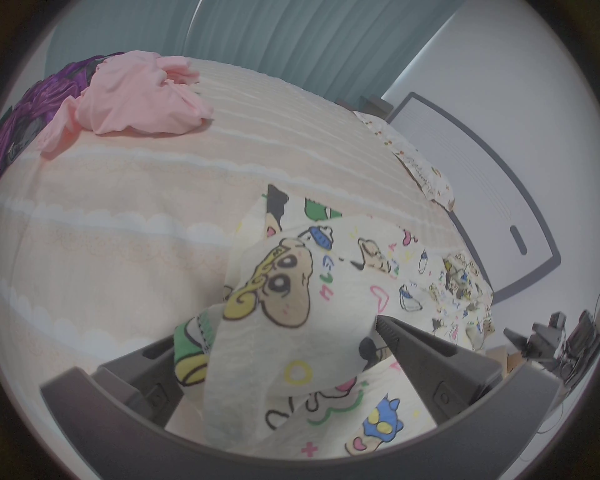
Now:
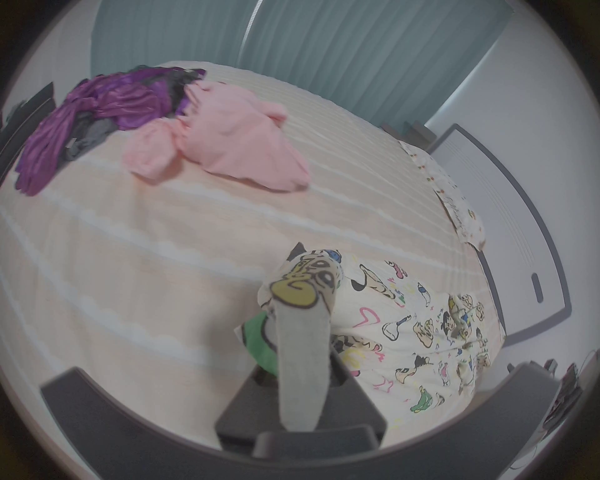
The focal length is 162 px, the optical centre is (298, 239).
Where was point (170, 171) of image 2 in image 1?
[66, 142]
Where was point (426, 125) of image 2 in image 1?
[382, 97]
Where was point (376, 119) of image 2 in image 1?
[330, 96]
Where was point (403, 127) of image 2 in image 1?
[360, 101]
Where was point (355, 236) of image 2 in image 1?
[263, 170]
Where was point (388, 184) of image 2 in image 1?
[331, 136]
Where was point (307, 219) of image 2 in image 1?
[190, 155]
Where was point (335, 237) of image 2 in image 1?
[227, 171]
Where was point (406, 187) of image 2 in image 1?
[356, 143]
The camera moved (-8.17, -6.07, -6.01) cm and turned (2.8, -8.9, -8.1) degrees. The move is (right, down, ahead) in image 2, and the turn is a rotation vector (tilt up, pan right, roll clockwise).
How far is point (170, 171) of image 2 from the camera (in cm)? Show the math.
In image 1: (66, 142)
Lens distortion: too large to triangulate
Depth by eye: about 15.7 cm
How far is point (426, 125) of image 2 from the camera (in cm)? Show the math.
In image 1: (382, 97)
Lens distortion: too large to triangulate
Depth by eye: about 106.6 cm
